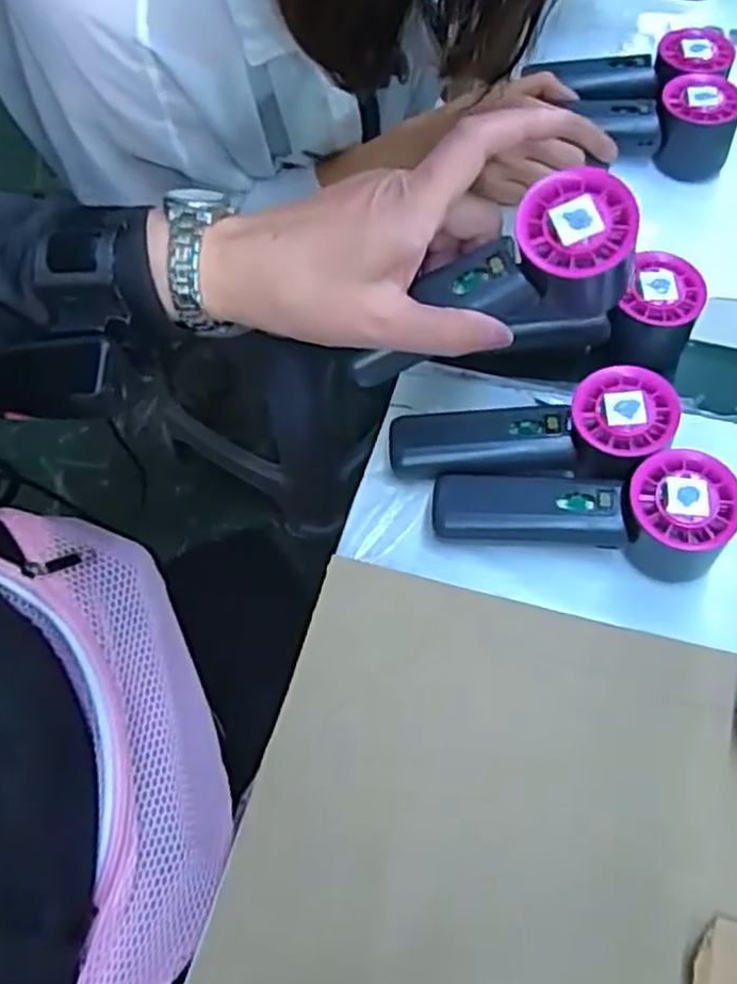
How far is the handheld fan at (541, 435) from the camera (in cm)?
42.8
